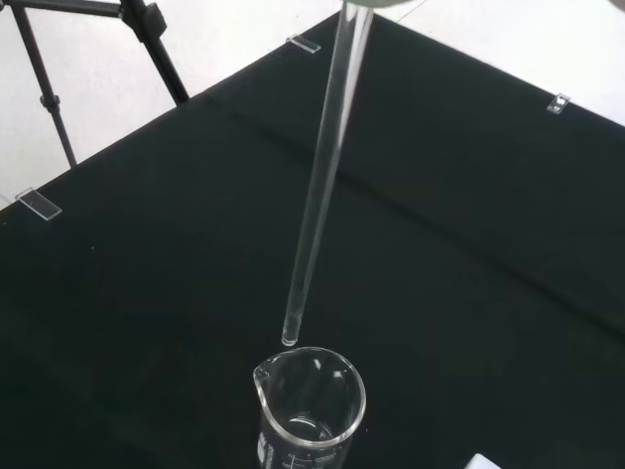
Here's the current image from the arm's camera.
> Which one is deeper in the image, point [528, 11] or point [121, 235]?
Point [528, 11]
> Which one is deeper in the image, point [157, 376] or point [281, 31]?
Point [281, 31]
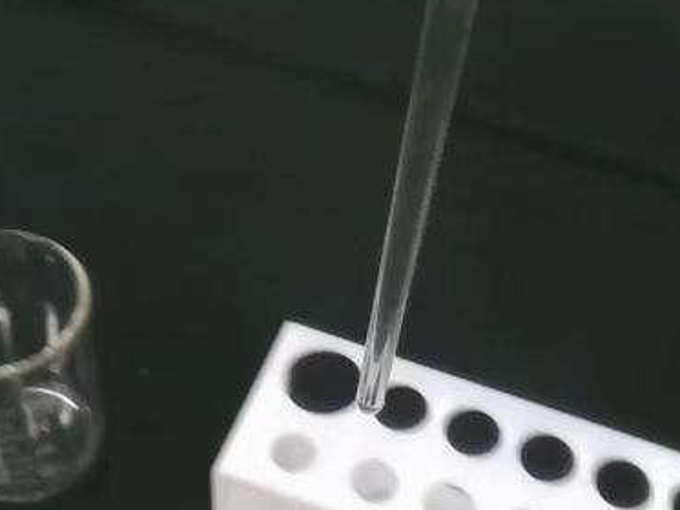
> Which one is deeper in the image, point [197, 279] or point [95, 33]?
Point [95, 33]
> Which one is deeper in the image, point [593, 428] or point [92, 184]?
Point [92, 184]
